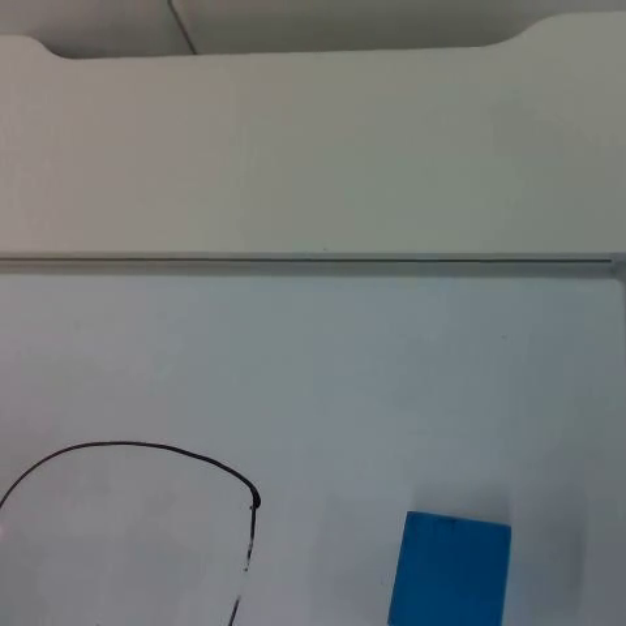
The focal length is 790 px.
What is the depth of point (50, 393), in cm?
48.8
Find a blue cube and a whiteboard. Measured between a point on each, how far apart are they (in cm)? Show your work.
Blue cube: pixel (450, 581), depth ≈ 35.4 cm
Whiteboard: pixel (374, 394), depth ≈ 45.8 cm
Offset in the image plane ≈ 8.5 cm
Depth offset = 45.8 − 35.4 = 10.4 cm
Distance = √(offset in the image plane² + depth offset²) = √(8.5² + 10.4²) = 13.4 cm
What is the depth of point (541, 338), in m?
0.46
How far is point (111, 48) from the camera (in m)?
0.66
